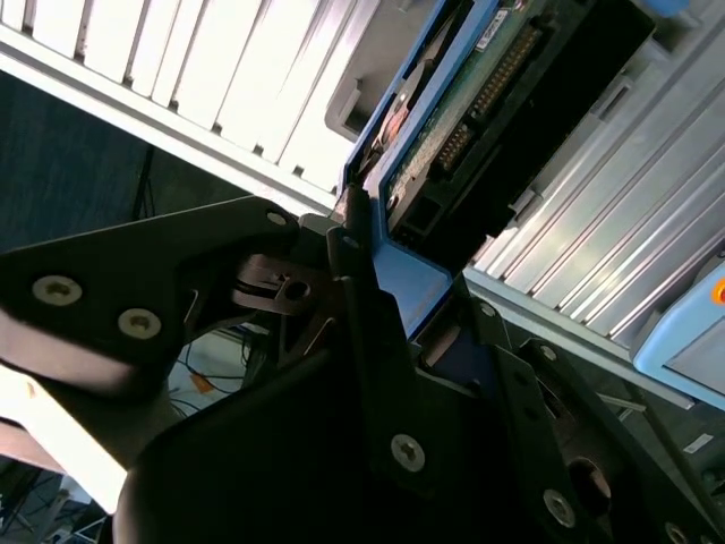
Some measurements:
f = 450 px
Where in the image do you see any table slats, and how far from the camera (in millimetres)? If something is missing from the image, reply not visible. -> <590, 227>, 440 mm
Tell me which of pixel <659, 109> and the blue rail at pixel <415, 288> is more distant from the lens. If something is missing from the image, reply not visible. -> That would be pixel <659, 109>.
